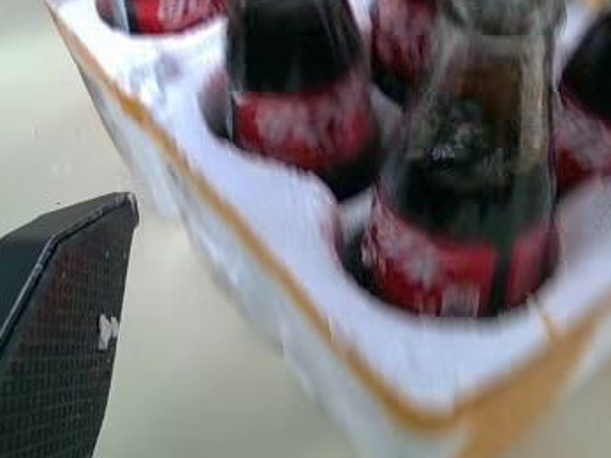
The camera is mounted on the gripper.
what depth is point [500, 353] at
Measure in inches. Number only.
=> 6.6
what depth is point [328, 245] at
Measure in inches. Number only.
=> 7.7
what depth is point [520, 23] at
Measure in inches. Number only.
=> 5.7
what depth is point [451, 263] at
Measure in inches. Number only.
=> 7.0
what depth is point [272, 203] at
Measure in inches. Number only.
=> 8.0
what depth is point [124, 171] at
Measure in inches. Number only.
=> 13.3
